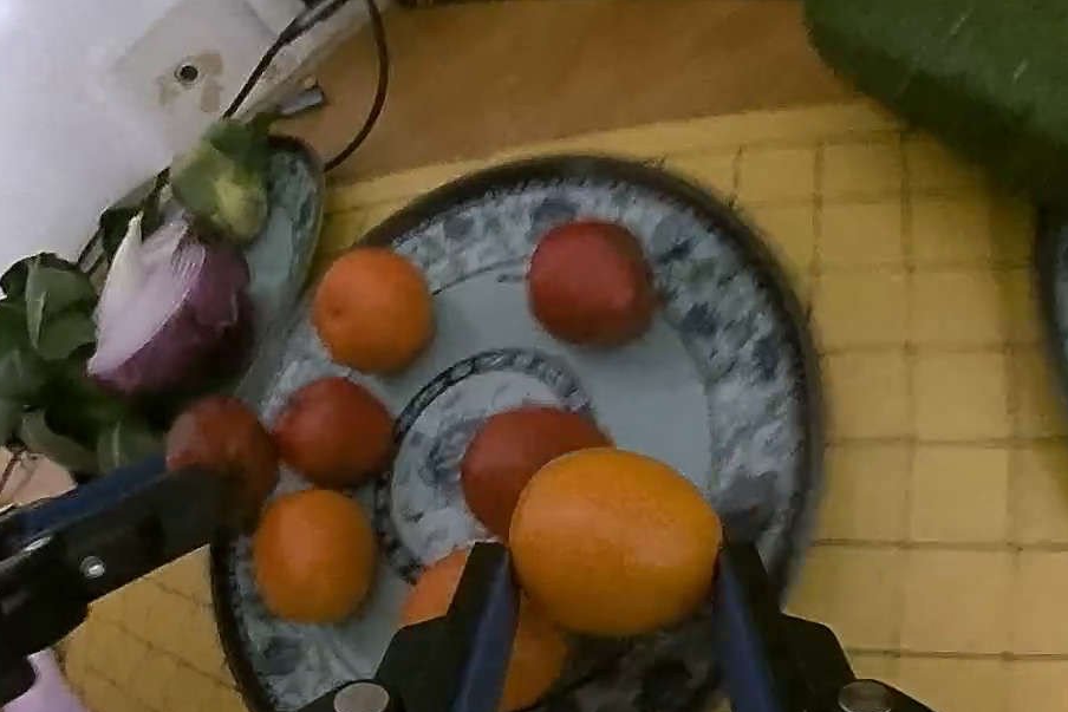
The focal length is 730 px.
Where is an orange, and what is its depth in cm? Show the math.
Position in the image: (613, 540)
Edge pixels: (513, 519), (714, 569)
Span in the image = √((714 − 513)² + (569 − 519)²) = 207 px
True span ≈ 3.3 cm
Distance from the camera = focal length × true span / span in the image = 730 × 3.3 / 207 = 11.6 cm
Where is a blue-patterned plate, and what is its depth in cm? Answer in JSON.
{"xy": [718, 390], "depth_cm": 16.2}
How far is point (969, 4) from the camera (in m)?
0.128
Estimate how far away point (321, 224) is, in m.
0.241
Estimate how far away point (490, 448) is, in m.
0.146
